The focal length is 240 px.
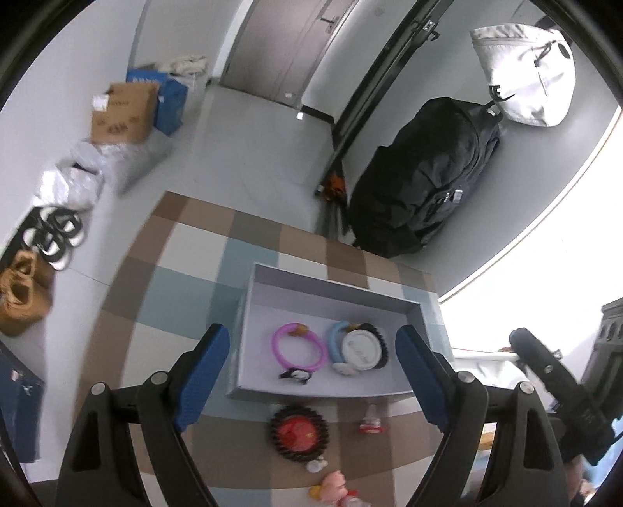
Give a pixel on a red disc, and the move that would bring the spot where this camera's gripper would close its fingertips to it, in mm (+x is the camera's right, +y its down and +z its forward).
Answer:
[299,432], offset (-9, 103, 34)

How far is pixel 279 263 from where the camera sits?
0.274 meters

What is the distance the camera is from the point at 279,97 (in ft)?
6.234

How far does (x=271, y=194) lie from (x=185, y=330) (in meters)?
0.948

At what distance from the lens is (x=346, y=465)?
161mm

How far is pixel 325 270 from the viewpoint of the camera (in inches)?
11.82

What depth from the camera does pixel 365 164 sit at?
3.451ft

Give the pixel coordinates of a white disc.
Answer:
[362, 348]

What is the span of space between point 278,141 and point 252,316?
147.0cm

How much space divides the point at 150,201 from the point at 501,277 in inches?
43.28

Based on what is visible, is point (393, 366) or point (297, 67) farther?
point (297, 67)

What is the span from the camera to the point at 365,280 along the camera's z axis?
320 mm

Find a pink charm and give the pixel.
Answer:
(333, 484)

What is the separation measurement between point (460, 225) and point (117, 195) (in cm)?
110.7

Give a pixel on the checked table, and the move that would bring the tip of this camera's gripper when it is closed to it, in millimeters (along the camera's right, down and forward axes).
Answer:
(195, 273), offset (-114, -27, 87)

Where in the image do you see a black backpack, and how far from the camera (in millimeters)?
[425,172], 413 millimeters

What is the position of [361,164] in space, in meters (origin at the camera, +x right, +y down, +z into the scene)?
(0.248, -0.501, 1.093)

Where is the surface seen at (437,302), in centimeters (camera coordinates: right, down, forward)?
(21.3, 6.1, 36.2)

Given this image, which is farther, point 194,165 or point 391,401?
point 194,165

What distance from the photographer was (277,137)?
1435 mm

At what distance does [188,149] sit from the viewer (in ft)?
3.229

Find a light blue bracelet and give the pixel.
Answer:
[334,339]

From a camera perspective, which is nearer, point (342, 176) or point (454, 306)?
point (454, 306)
